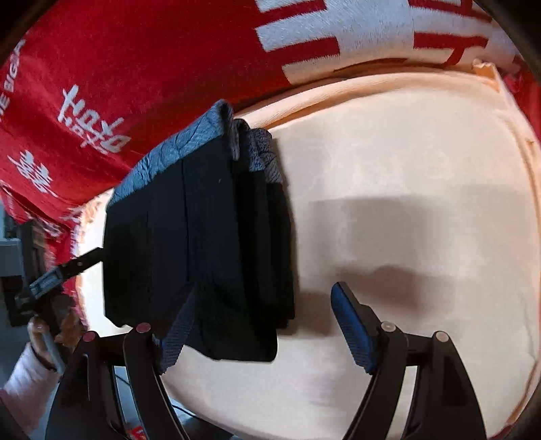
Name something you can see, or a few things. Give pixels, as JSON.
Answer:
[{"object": "pale sleeve", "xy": [30, 372]}]

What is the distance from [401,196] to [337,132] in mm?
77

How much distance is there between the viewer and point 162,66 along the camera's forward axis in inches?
4.74

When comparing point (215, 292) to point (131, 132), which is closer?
point (215, 292)

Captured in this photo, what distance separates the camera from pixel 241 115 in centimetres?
20.0

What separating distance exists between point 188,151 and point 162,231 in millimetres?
68

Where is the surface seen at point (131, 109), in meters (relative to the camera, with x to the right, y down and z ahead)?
(-0.150, -0.135, 0.165)

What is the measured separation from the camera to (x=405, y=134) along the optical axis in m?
0.131

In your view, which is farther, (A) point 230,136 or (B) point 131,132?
(B) point 131,132

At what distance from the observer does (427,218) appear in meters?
0.121

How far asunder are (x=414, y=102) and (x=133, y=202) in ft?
0.982

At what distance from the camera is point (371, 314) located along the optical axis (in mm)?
78

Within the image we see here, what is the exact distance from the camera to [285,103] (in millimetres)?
170

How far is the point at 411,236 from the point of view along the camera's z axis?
12.8 centimetres

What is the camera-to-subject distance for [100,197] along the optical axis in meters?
0.391

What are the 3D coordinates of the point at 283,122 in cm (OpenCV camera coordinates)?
(1.7, -10.8, 18.5)

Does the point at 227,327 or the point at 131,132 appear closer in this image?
the point at 227,327
